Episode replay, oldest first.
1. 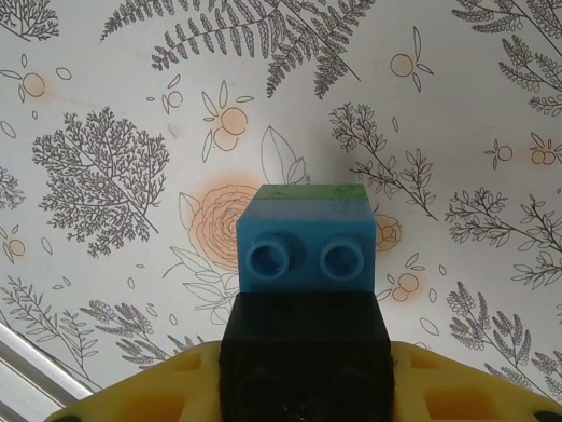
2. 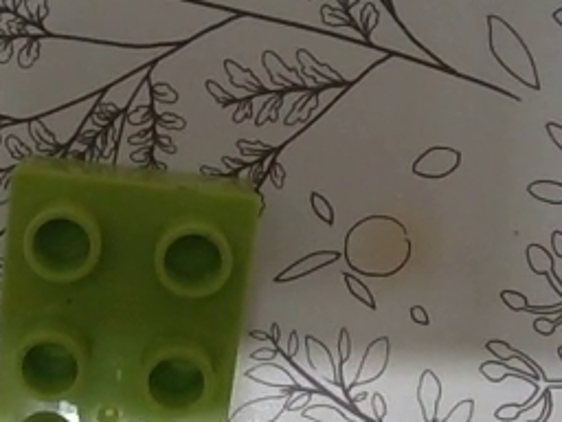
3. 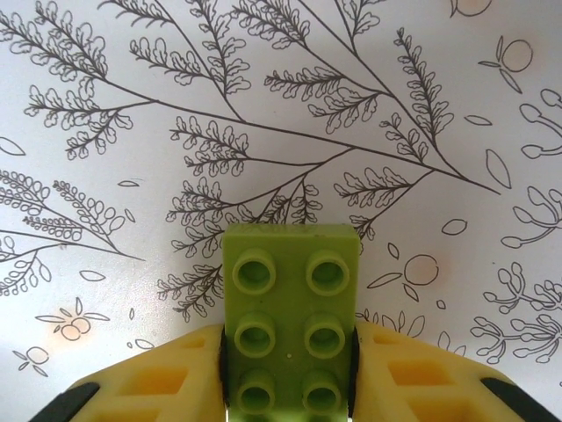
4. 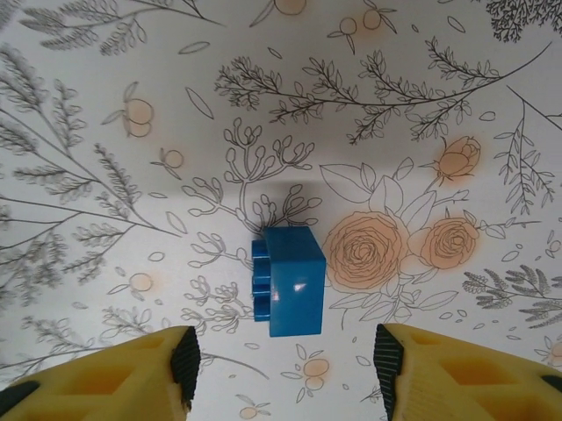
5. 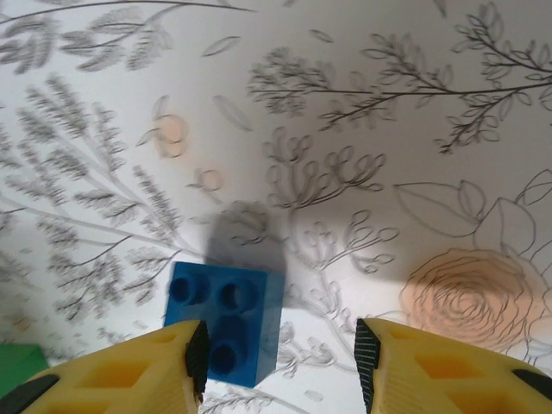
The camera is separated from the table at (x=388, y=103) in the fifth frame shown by 9 centimetres.
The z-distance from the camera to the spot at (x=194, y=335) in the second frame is 11 centimetres.
